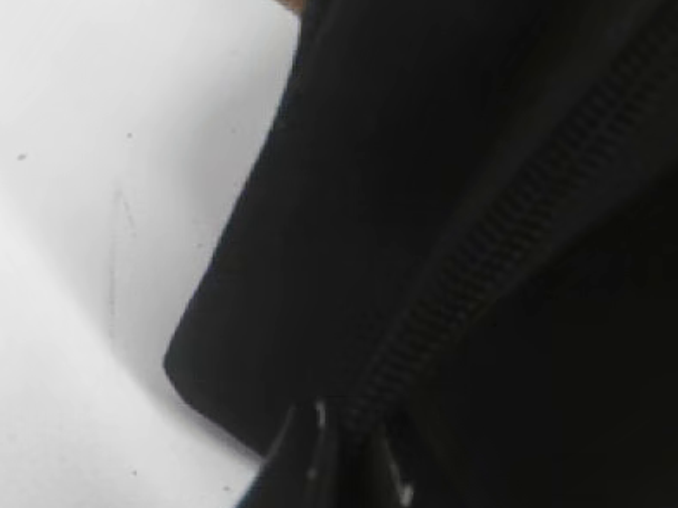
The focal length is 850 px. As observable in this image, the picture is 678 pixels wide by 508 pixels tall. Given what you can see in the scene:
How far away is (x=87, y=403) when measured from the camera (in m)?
0.17

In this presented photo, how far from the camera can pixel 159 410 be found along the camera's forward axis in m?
0.17

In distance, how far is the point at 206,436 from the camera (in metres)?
0.17

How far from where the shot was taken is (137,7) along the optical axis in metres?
0.24

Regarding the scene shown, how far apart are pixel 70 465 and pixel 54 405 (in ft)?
0.04

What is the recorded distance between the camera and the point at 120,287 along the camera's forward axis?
0.630 feet

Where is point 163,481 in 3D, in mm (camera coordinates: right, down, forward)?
(-35, 45, 168)

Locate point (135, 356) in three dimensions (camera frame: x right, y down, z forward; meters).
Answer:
(-0.043, 0.022, 0.182)

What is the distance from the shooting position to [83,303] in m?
0.19

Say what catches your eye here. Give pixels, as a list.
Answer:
- zipper (538, 227)

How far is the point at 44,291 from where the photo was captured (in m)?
0.19

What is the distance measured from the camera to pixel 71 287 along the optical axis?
0.621 feet
